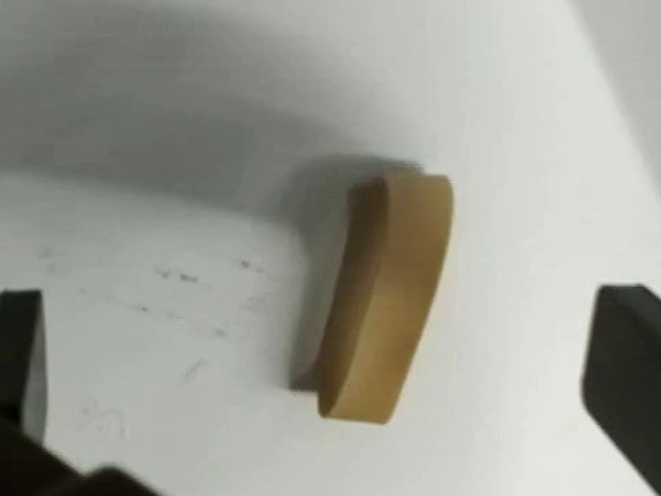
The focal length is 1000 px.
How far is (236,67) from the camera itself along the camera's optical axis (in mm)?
184

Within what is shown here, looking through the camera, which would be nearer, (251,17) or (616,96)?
(251,17)

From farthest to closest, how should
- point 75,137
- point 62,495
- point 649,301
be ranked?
point 75,137 → point 649,301 → point 62,495

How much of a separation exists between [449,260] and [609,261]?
33mm

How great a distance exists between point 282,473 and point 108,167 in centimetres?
8.9

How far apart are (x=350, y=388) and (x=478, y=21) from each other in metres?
0.079

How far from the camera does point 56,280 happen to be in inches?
7.85

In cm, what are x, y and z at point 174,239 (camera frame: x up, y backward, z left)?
(0.2, -20.0, 3.1)

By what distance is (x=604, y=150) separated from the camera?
0.208m

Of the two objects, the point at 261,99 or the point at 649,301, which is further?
the point at 261,99

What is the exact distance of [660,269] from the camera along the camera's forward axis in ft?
0.739

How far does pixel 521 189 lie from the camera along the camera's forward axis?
20.9 centimetres

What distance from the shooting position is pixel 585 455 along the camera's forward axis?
25.0 cm

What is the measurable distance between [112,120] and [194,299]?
0.044 m

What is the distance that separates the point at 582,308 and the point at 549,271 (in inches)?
0.51

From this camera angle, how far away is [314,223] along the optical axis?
0.671 feet

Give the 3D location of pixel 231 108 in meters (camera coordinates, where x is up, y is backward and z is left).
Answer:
(0.026, -0.188, 0.019)

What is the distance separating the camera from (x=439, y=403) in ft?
0.771

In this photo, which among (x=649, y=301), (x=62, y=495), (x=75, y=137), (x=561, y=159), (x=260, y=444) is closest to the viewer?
(x=62, y=495)

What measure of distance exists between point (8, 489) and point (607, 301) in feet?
0.331

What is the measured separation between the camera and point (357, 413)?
8.65 inches

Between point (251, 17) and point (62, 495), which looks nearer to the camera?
point (62, 495)

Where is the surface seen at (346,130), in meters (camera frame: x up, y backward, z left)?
(0.023, -0.195, -0.003)
